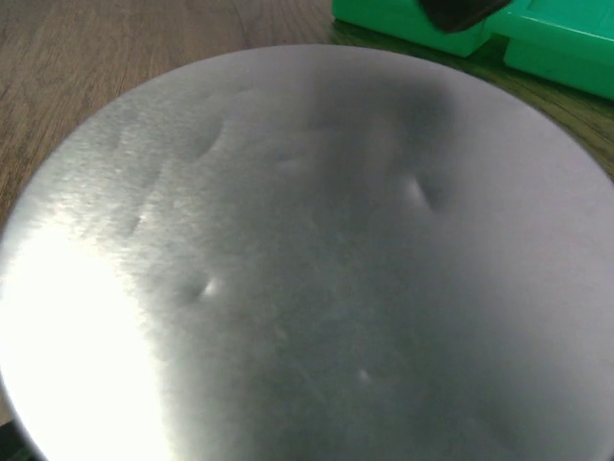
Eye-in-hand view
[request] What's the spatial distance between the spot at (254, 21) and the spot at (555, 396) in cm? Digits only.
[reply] 28.4
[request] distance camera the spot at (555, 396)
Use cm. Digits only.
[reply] 3.6
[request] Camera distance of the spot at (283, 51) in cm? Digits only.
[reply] 7.5
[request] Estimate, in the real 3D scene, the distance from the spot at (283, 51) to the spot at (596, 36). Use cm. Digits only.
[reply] 15.9
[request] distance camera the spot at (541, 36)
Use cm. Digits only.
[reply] 16.8
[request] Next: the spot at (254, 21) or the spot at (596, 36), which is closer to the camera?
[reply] spot at (596, 36)
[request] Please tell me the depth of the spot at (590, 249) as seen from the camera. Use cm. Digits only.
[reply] 4.6
